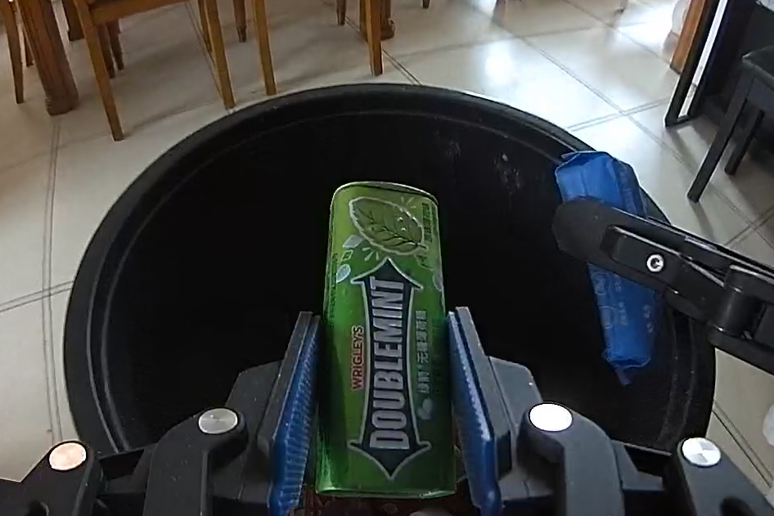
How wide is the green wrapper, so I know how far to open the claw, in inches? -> roughly 1.1 in
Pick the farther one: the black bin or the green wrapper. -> the black bin
